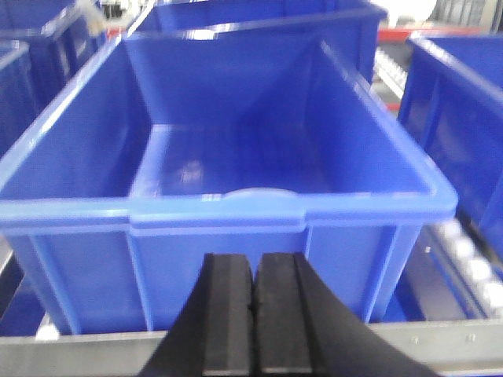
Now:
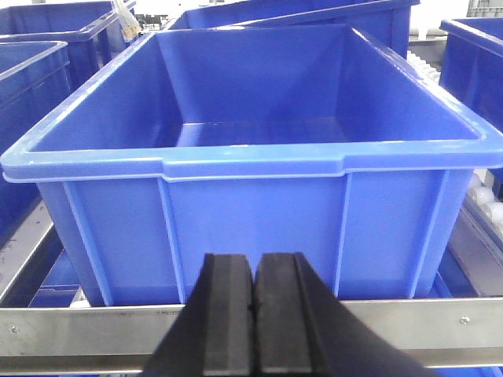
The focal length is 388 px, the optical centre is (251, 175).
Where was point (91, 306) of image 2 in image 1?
[59, 335]
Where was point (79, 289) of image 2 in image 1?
[46, 314]
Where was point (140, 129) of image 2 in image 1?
[107, 143]
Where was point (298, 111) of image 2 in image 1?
[267, 119]
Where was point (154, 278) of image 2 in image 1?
[122, 313]
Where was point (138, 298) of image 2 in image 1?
[106, 329]
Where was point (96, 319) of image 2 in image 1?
[64, 352]
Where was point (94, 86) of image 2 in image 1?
[58, 110]
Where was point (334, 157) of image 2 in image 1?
[296, 211]
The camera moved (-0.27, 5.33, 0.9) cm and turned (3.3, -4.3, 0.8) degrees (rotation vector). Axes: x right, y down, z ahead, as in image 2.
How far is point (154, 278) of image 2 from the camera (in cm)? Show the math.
In image 1: (122, 313)
Lens distortion: small
With the camera's turn undone = (122, 313) rotated by (-3.3, 4.3, -0.8) degrees = (153, 337)
Disparity in y = 337 - 278 = 59 px
Pixels from centre = 337 - 175 = 162 px
Depth = (focal length * move down - pixels from centre * move ahead) / disparity = (388 * 5.33 - 162 * 0.9) / 59 = (2068.04 - 145.8) / 59 = 1922.24 / 59 = 32.6 cm
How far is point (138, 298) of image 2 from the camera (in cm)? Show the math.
In image 1: (106, 329)
Lens distortion: small
With the camera's turn undone = (106, 329) rotated by (-3.3, 4.3, -0.8) degrees = (138, 353)
Disparity in y = 353 - 298 = 55 px
Pixels from centre = 353 - 175 = 178 px
Depth = (focal length * move down - pixels from centre * move ahead) / disparity = (388 * 5.33 - 178 * 0.9) / 55 = (2068.04 - 160.2) / 55 = 1907.84 / 55 = 34.7 cm
